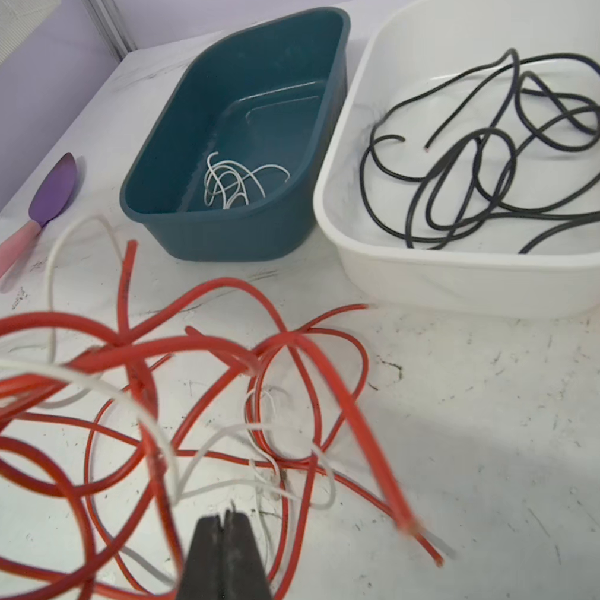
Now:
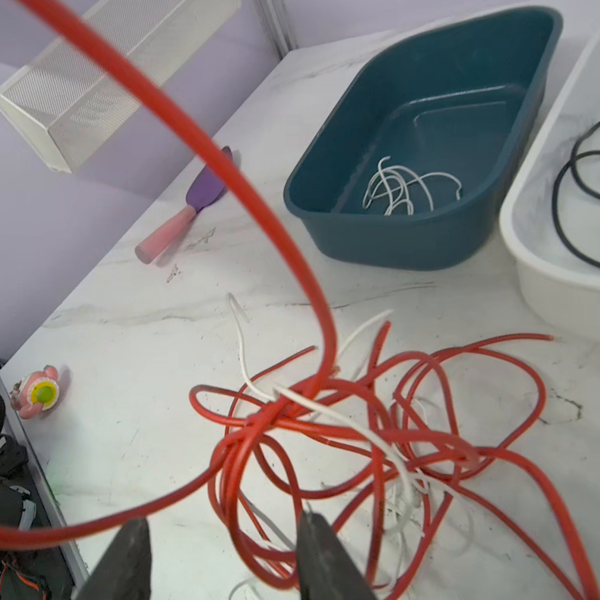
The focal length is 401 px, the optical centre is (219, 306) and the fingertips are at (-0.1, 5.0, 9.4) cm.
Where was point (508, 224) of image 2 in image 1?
[320, 207]
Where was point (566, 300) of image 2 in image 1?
[375, 272]
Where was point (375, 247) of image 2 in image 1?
[217, 243]
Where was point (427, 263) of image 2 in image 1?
[266, 253]
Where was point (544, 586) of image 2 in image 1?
[390, 547]
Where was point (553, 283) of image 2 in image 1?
[360, 259]
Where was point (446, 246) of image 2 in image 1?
[280, 234]
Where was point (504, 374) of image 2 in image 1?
[336, 348]
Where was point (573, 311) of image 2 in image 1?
[382, 281]
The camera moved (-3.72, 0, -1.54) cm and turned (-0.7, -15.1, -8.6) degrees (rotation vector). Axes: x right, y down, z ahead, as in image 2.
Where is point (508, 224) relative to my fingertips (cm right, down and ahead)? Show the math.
Same point in image 1: (320, 207)
Lens distortion: small
With the camera's turn undone = (320, 207) rotated by (0.7, 15.1, 8.6) degrees = (460, 217)
Parallax in x = 460 - 508 = -48 px
Pixels from centre = 460 - 219 = 241 px
Depth = (focal length * move right - pixels from centre * move ahead) / parallax = (401 * (-3.72) - 241 * (-1.54)) / (-48) = (-1491.72 - (-371.14)) / (-48) = -1120.58 / (-48) = 23.3 cm
Right of the camera ~ 16.9 cm
Down from the camera ~ -4.5 cm
Offset = (right, down, depth) - fingertips = (16.9, -4.5, 23.3) - (-0.1, 5.0, 9.4) = (17.0, -9.5, 13.9) cm
Is that point where the fingertips would close? no
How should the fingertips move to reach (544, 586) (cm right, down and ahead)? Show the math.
Same point in image 1: (390, 547)
Lens distortion: small
With the camera's turn undone = (390, 547) rotated by (0.7, 15.1, 8.6) degrees = (485, 611)
Parallax in x = 485 - 544 = -59 px
Pixels from centre = 485 - 219 = 266 px
Depth = (focal length * move right - pixels from centre * move ahead) / parallax = (401 * (-3.72) - 266 * (-1.54)) / (-59) = (-1491.72 - (-409.64)) / (-59) = -1082.08 / (-59) = 18.3 cm
Right of the camera ~ 14.9 cm
Down from the camera ~ 12.0 cm
Offset = (right, down, depth) - fingertips = (14.9, 12.0, 18.3) - (-0.1, 5.0, 9.4) = (15.0, 7.0, 8.9) cm
Is that point where the fingertips would close? no
